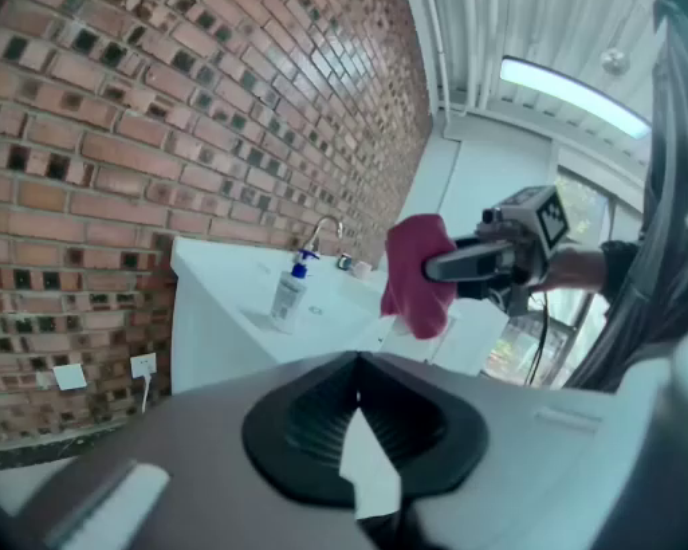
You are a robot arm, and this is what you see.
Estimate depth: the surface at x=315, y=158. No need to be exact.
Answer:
~29 in.
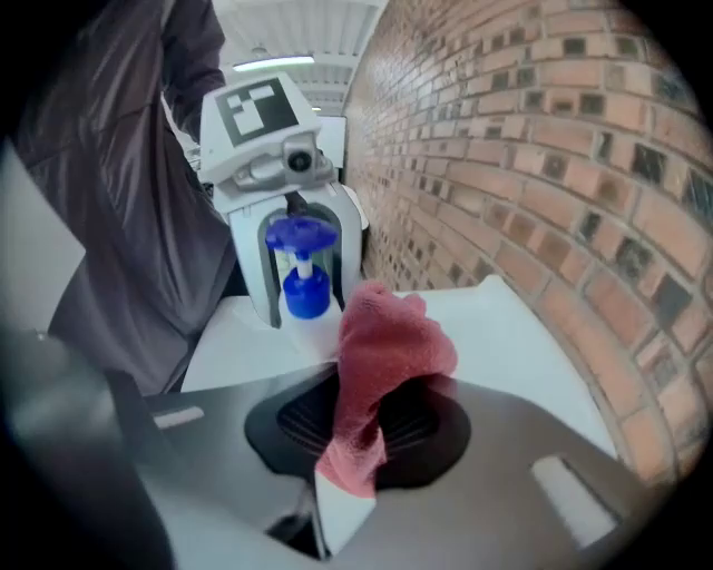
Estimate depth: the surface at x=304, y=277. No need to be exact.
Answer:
~4 in.
